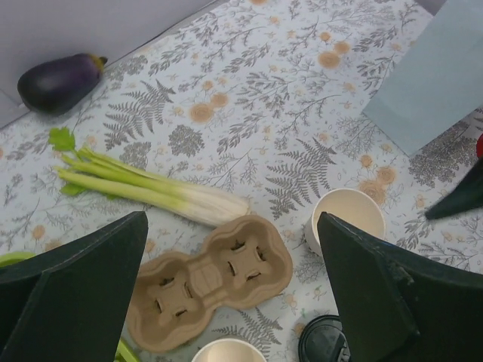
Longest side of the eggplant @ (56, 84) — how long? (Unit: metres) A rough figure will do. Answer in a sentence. In the real world, the longest dimension of the eggplant @ (56, 84) is about 0.15 m.
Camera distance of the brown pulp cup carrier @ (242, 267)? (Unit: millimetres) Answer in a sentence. The camera is separated from the brown pulp cup carrier @ (242, 267) by 405 mm.
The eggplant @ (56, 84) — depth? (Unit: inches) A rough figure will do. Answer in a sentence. Measured from the camera, the eggplant @ (56, 84) is 18 in away.
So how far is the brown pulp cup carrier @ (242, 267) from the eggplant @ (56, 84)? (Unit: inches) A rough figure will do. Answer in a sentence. The brown pulp cup carrier @ (242, 267) and the eggplant @ (56, 84) sit about 16 in from each other.
